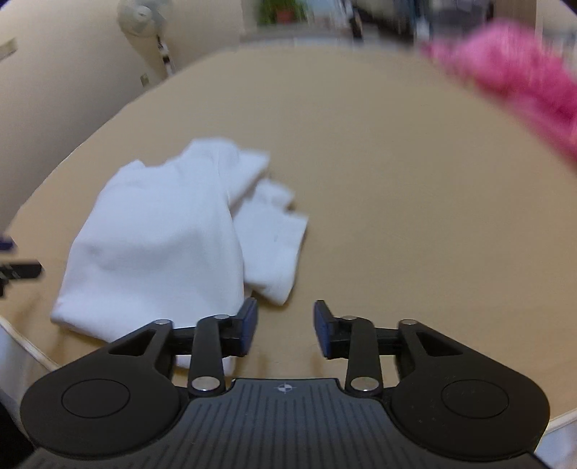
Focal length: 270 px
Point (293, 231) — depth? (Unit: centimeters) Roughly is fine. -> 27 centimeters.
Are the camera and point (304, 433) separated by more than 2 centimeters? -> Yep.
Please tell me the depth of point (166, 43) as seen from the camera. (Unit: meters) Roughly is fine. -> 1.54 meters.
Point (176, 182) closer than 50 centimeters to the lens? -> Yep.
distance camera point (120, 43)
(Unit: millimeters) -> 1292 millimeters.
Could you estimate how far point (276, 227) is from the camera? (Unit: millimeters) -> 268 millimeters.
